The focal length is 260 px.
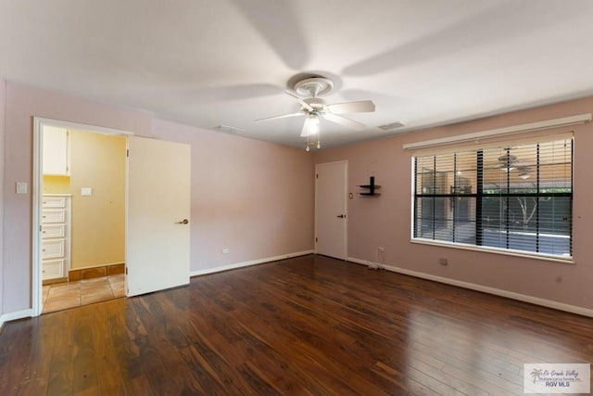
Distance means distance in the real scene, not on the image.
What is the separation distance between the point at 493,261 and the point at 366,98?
109 inches

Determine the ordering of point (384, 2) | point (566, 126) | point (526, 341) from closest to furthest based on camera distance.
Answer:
point (384, 2)
point (526, 341)
point (566, 126)

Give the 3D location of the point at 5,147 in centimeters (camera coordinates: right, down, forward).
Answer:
(-295, -51, 261)

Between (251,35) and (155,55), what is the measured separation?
865 mm

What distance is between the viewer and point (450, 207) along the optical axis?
4.02 m

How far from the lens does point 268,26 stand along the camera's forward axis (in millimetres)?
1730

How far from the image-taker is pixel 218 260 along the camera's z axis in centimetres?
443

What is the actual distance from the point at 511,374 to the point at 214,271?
386cm

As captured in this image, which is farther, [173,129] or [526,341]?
[173,129]

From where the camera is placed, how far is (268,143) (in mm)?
5141

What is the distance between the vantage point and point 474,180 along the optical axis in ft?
12.3

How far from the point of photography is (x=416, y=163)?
14.4 ft

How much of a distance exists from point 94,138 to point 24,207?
5.70ft

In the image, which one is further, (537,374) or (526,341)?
(526,341)

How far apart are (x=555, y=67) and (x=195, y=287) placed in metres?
4.60

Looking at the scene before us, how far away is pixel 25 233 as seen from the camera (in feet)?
8.96

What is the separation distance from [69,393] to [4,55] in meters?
2.62

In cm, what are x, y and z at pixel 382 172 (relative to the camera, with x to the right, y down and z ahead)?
(157, -46, 472)

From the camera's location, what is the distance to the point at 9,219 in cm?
264

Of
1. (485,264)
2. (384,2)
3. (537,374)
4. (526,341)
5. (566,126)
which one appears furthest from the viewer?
(485,264)

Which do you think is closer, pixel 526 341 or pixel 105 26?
pixel 105 26

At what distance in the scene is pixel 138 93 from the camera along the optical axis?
2.82 meters

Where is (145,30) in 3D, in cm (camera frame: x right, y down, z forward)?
(-105, -116, 179)
